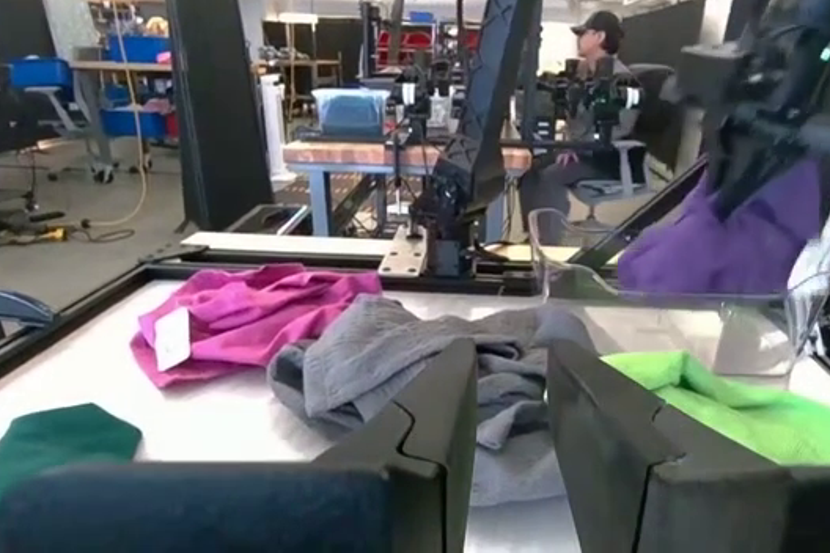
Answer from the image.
- gripper aim correction toward the dark green towel at (63,435): Left 26.4 cm and down 14.6 cm
- the lime green towel at (793,429) lateral position vs fingertips: Right 23.0 cm
- the grey towel at (338,377) offset from fingertips: Left 10.4 cm, down 13.6 cm and forward 21.6 cm
